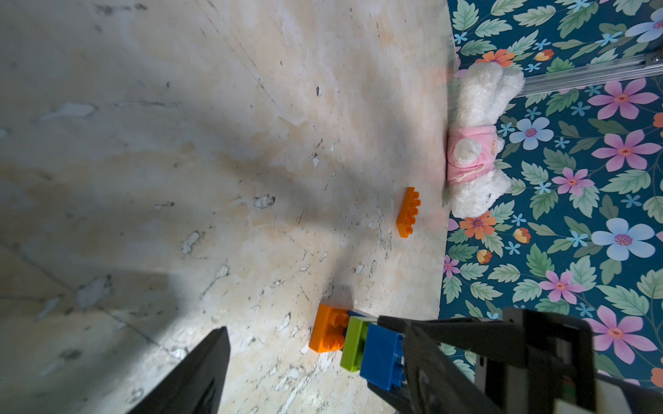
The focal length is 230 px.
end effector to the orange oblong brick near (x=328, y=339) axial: 5.4 cm
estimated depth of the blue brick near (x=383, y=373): 14.1 cm
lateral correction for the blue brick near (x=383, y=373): right
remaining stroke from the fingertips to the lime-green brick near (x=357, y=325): 5.1 cm
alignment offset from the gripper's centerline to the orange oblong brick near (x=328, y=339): right 0.6 cm, down 7.7 cm
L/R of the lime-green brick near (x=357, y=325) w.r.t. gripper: right
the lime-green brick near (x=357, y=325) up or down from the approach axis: down
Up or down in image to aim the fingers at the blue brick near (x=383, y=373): down
